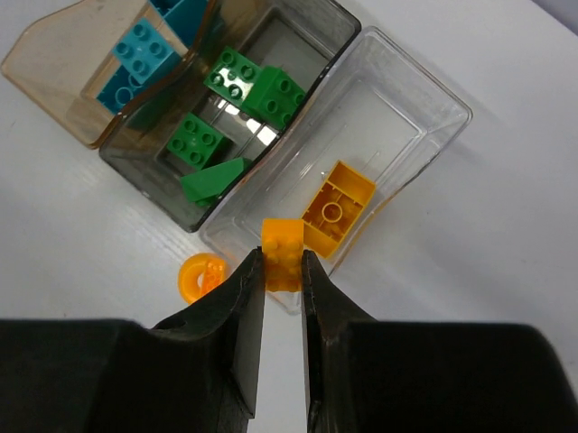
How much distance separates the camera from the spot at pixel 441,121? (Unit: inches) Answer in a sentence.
The range from the camera to the spot at pixel 441,121 is 9.1 in.
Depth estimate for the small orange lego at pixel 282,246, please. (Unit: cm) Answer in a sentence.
The small orange lego at pixel 282,246 has a depth from the camera of 14.1 cm.
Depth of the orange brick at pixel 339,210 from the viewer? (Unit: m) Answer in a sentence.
The distance between the lens and the orange brick at pixel 339,210 is 0.233 m.
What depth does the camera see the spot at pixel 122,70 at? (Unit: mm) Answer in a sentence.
The range from the camera to the spot at pixel 122,70 is 253 mm.
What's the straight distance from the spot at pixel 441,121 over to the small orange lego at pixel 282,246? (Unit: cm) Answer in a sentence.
The spot at pixel 441,121 and the small orange lego at pixel 282,246 sit about 15.4 cm from each other.
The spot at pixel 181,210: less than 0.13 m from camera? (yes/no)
no
